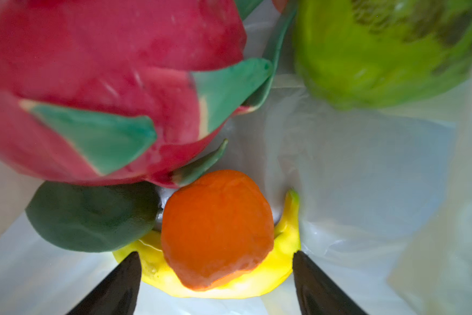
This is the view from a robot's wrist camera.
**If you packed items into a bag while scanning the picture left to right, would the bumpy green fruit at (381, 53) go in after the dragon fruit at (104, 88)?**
Yes

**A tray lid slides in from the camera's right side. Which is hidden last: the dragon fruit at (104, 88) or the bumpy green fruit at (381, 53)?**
The dragon fruit

